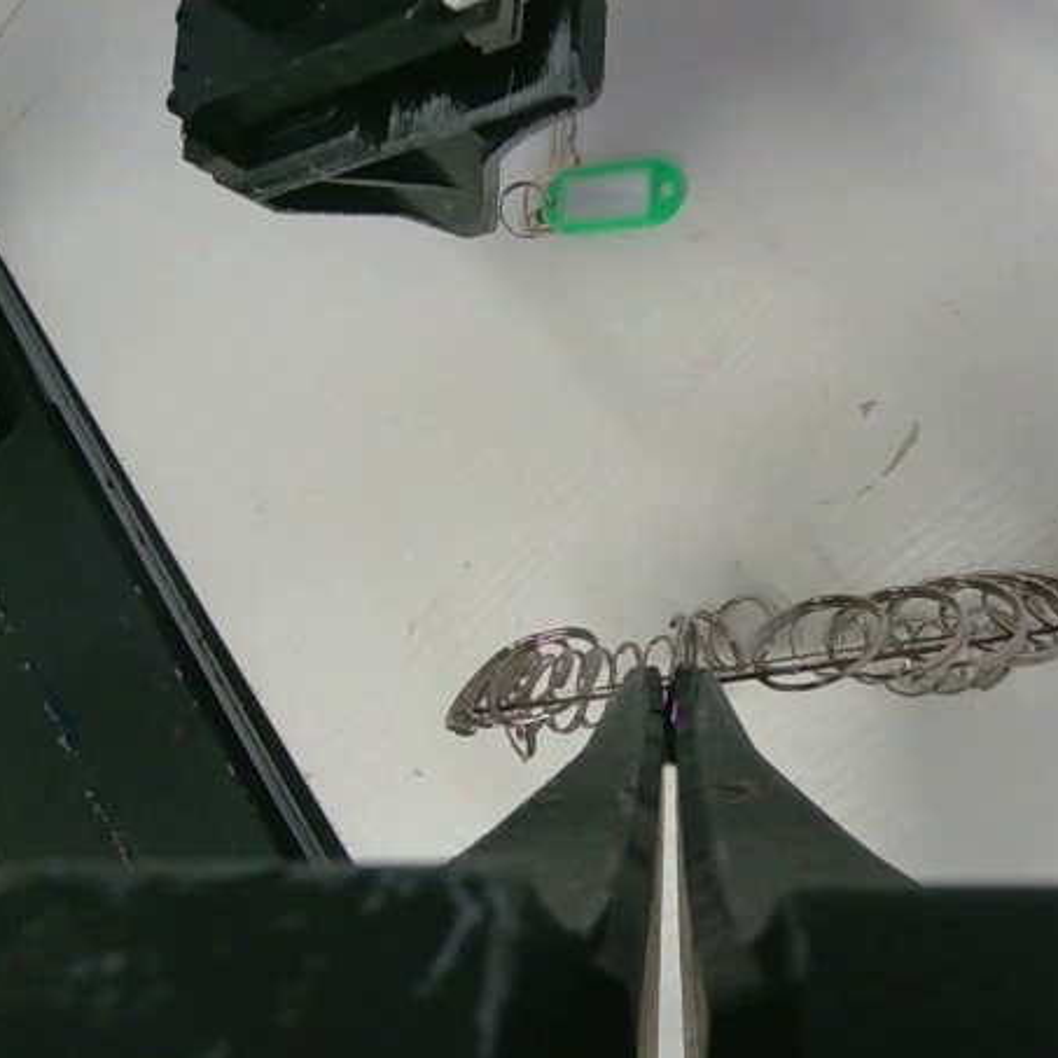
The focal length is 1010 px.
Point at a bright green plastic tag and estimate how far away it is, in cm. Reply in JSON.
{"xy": [627, 192], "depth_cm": 32.1}
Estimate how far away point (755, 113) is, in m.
0.309
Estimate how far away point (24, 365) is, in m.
0.423
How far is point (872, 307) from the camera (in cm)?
29.3
